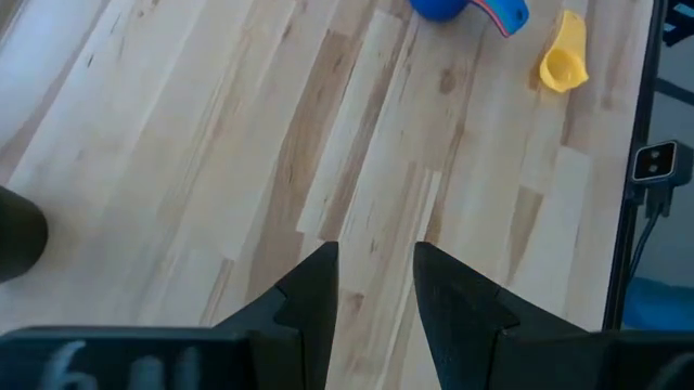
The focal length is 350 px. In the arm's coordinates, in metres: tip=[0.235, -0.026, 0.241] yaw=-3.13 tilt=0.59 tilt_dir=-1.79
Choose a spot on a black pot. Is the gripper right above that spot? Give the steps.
Black pot: at (23, 220)
Going straight down, the gripper lands at: (322, 271)
Error right in the picture: about -0.254 m
Error up in the picture: about 0.040 m
Picture right, in the arm's axes = (cos(yaw), sin(yaw)) = (cos(-3.13), sin(-3.13)) = (-1.000, -0.012)
Picture up, in the arm's axes = (-sin(yaw), cos(yaw)) = (0.012, -1.000)
Move = error right * picture right + error up * picture up = -0.254 * (-1.000, -0.012) + 0.040 * (0.012, -1.000) = (0.254, -0.037) m
New position = tip + move = (0.235, -0.026) + (0.254, -0.037) = (0.489, -0.063) m
Length of the move = sqrt(0.254^2 + (-0.037)^2) = 0.257 m
Lined up (within 0.02 m)? 0.257 >= 0.02, so no
